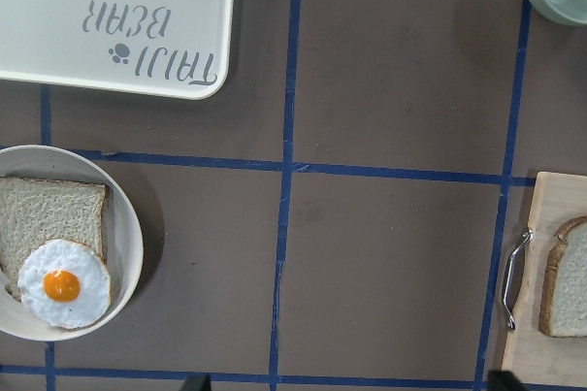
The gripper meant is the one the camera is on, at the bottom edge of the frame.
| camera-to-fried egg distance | 448 millimeters |
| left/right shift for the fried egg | 260 millimeters left |
